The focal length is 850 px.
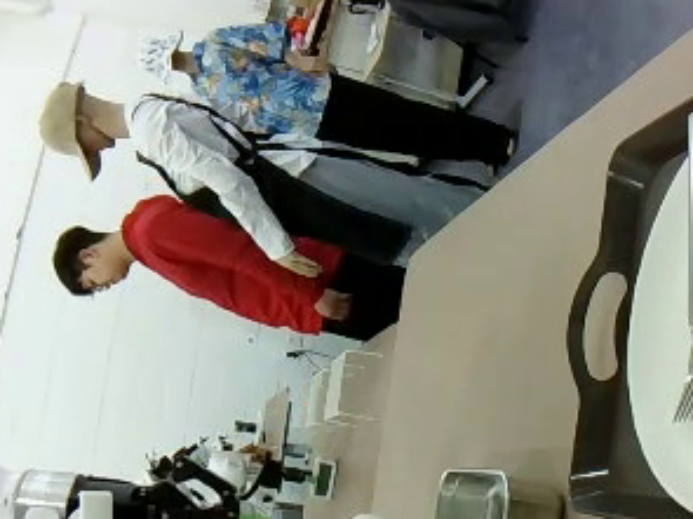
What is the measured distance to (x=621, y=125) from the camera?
717 mm

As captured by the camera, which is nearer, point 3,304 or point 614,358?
point 614,358

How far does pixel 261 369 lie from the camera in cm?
432.9

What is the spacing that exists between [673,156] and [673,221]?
0.238 ft

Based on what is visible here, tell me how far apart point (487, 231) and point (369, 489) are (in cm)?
127.0

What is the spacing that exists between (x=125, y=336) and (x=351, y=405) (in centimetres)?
221.0

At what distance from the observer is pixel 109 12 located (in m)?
4.557

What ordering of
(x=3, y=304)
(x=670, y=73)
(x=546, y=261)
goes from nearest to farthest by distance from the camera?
(x=670, y=73) → (x=546, y=261) → (x=3, y=304)

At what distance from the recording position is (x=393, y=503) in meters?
1.161

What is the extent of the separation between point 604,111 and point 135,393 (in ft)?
12.333

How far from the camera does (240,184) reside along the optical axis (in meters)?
2.200

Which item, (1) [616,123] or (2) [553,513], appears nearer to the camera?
(2) [553,513]

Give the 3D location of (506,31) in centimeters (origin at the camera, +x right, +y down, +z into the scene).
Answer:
(71.6, -107.6, 385.1)

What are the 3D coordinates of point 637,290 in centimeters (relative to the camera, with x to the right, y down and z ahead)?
(20.4, 1.9, 57.5)

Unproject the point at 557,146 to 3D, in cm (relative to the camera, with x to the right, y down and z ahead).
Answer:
(21.2, -11.8, 85.1)

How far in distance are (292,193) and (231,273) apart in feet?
0.906

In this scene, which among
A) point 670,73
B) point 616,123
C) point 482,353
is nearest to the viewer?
point 670,73

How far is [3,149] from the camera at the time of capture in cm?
420.3

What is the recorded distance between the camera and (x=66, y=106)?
93.60 inches

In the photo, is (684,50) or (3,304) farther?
(3,304)

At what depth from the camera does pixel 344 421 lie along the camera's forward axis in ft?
8.027

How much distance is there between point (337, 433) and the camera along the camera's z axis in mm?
2638

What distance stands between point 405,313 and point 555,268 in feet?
1.825
